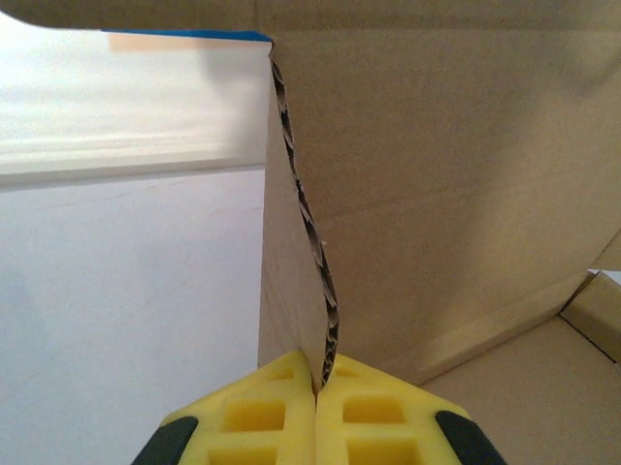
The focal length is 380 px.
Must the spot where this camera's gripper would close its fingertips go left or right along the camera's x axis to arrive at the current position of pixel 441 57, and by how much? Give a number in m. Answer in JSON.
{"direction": "right", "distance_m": 0.031}

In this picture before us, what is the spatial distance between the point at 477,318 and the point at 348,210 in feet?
0.505

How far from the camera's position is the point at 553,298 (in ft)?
0.919

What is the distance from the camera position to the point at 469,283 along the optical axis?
0.189 meters

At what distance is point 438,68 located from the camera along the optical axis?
0.096 metres

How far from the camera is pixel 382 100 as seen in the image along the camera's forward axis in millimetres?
94

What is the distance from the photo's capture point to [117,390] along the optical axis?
22.1cm

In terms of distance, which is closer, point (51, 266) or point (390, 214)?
point (390, 214)

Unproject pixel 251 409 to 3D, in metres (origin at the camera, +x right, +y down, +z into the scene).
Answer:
(-0.011, 0.033, 0.070)

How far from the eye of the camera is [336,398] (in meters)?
0.069

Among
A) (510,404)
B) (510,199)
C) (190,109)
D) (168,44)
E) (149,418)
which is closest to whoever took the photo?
(510,199)

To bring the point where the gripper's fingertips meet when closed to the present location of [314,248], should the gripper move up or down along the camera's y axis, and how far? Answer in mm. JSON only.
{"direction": "up", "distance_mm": 32}

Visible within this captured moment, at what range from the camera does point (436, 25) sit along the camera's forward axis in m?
0.087

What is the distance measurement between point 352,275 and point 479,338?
160 millimetres

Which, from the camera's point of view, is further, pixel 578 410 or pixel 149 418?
pixel 578 410

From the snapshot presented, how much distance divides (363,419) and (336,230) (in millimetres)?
55

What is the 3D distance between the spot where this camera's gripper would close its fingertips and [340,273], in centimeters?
4.1

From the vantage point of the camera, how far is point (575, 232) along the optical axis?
219 mm

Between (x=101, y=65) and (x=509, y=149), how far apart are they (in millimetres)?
349

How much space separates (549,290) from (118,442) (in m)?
0.284

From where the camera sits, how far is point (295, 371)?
0.264 ft

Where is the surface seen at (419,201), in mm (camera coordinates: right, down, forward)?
(36, -10, 126)

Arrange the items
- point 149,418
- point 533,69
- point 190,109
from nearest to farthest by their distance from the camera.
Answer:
point 533,69 → point 149,418 → point 190,109

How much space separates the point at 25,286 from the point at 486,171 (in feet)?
0.981

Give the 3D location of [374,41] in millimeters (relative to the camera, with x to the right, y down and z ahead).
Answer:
(14, -41, 82)

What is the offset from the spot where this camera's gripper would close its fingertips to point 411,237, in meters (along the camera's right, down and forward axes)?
(0.035, -0.033, 0.044)

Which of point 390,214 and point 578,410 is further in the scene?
point 578,410
